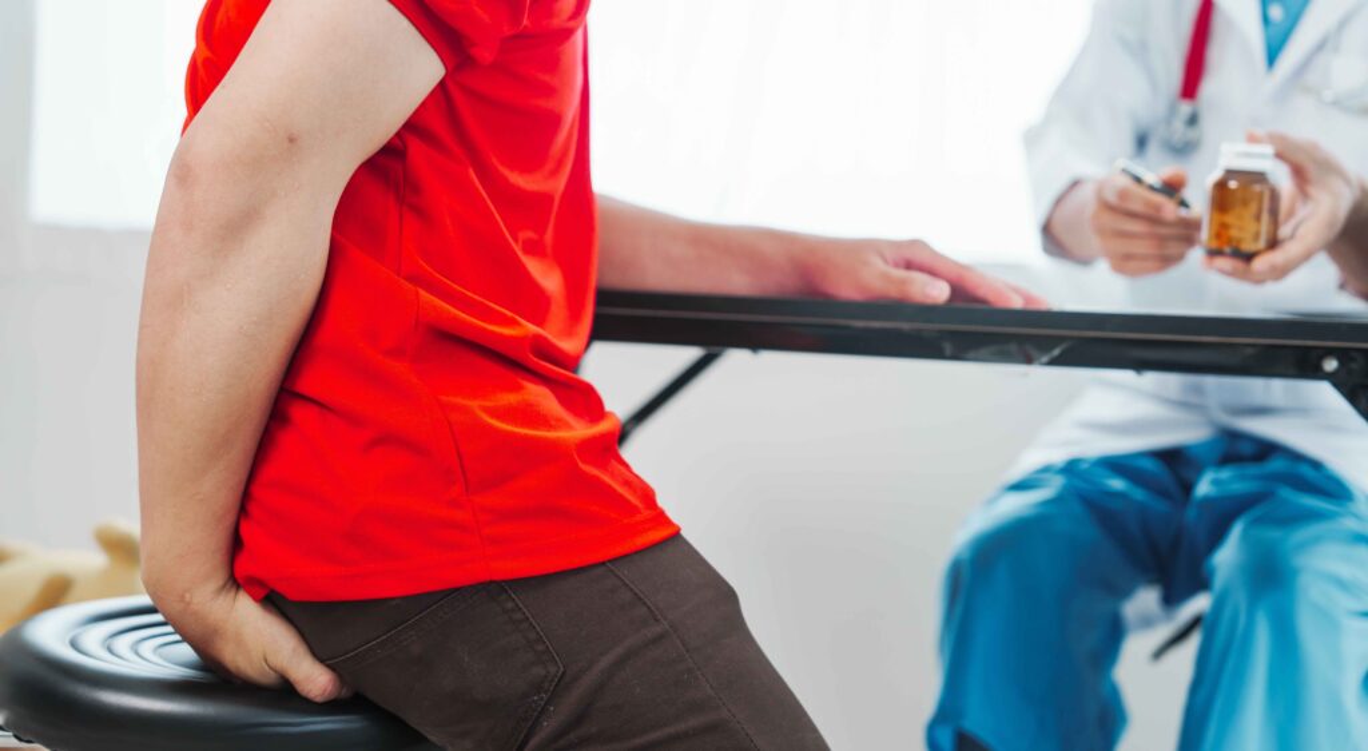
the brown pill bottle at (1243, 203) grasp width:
0.06 metres.
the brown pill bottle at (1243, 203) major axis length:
0.09 metres.
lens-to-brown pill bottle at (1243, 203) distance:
1.78 metres.
